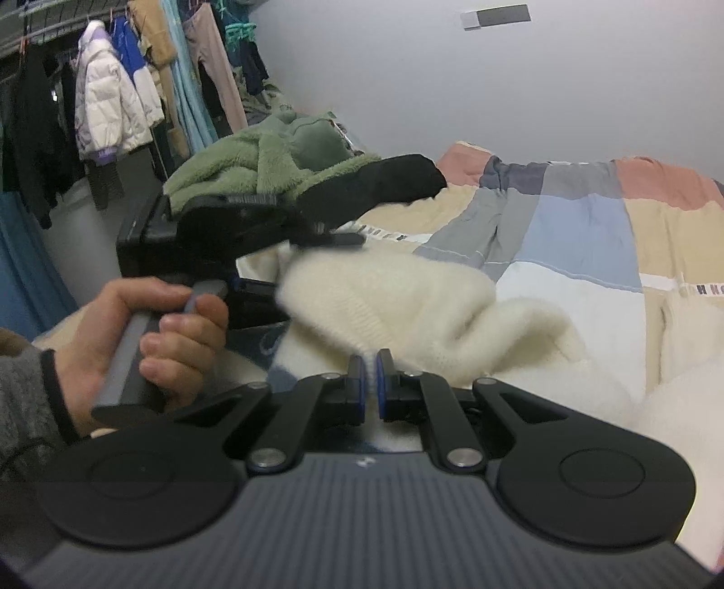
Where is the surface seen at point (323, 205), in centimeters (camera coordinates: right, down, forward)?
(-8.1, -13.6, 62.0)

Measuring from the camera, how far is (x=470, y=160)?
27.32 inches

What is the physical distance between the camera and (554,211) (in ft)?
1.493

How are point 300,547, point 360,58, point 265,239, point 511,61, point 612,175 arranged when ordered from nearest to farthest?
point 300,547
point 265,239
point 612,175
point 511,61
point 360,58

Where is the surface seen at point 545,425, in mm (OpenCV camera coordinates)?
(39, 32, 60)

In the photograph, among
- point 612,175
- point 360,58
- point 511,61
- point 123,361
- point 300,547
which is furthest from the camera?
point 360,58

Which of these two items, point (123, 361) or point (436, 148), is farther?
point (436, 148)

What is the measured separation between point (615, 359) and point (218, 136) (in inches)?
72.24

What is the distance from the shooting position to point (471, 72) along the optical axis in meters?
1.353

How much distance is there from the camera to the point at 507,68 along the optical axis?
123.8 centimetres

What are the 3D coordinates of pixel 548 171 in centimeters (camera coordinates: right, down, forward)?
(36.6, -21.5, 58.4)

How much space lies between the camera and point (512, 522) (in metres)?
0.037

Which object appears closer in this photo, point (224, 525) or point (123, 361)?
point (224, 525)

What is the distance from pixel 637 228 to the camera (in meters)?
0.344

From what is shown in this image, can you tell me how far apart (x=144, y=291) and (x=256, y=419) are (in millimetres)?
170

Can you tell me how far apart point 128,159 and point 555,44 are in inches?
84.67

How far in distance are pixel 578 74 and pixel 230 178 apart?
1457mm

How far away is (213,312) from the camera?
20.4cm

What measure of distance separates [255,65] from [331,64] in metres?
0.454

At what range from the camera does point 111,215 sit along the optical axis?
4.991ft

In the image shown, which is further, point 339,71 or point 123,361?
point 339,71

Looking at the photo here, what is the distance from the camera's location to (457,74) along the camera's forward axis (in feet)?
4.576

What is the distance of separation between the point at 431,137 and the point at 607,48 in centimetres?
106.3
